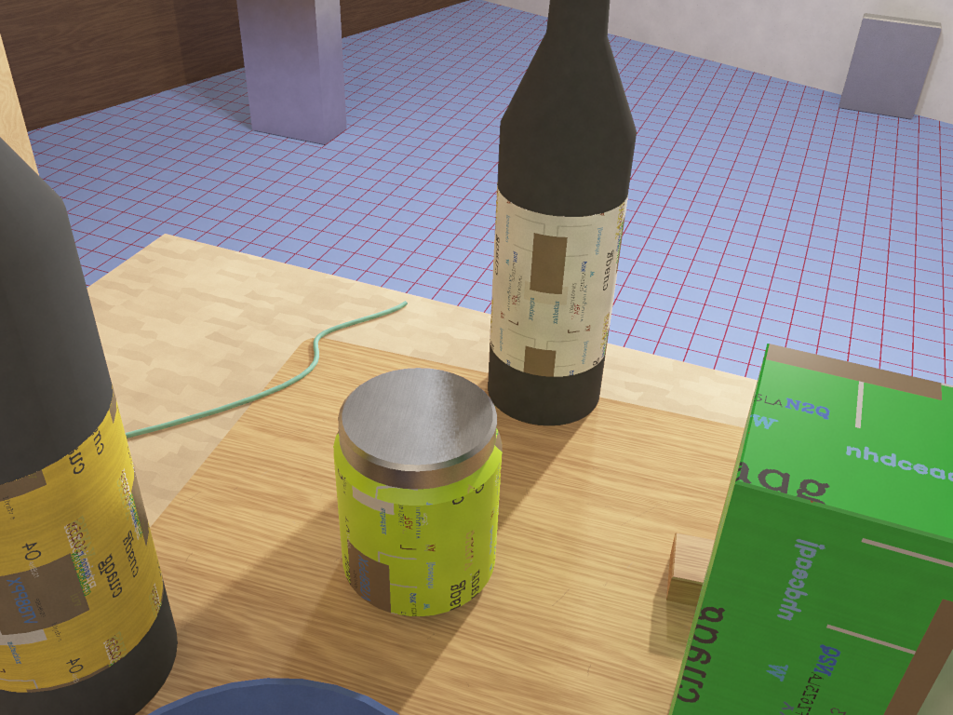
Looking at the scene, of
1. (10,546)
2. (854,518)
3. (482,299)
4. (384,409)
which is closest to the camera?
(854,518)

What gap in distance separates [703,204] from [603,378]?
5.944 feet

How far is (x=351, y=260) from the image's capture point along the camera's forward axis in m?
2.053

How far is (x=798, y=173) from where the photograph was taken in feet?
8.189

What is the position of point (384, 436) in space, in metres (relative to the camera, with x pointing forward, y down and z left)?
(0.419, 0.036, 0.042)

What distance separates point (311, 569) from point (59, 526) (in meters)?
0.171

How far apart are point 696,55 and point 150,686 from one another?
3241 millimetres

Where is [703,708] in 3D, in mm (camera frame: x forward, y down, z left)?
(323, 123, -80)

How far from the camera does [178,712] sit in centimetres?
37.3

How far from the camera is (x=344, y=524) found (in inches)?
17.64

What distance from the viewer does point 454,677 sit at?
438 mm

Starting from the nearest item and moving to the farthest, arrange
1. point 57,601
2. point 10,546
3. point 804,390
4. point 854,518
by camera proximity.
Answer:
point 854,518 < point 804,390 < point 10,546 < point 57,601

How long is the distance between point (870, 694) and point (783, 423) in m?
0.091

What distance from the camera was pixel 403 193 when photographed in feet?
7.642

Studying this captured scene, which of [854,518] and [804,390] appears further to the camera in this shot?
[804,390]

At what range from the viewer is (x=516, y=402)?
585 mm

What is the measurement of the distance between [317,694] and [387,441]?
0.111 metres

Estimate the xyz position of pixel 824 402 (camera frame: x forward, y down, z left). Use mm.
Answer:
(293, 14, -111)

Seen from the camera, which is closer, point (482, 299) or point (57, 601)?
point (57, 601)

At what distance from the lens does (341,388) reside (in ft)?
2.013

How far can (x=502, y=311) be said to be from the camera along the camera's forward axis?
557 millimetres

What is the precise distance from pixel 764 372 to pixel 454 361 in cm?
35.5

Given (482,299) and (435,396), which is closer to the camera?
(435,396)
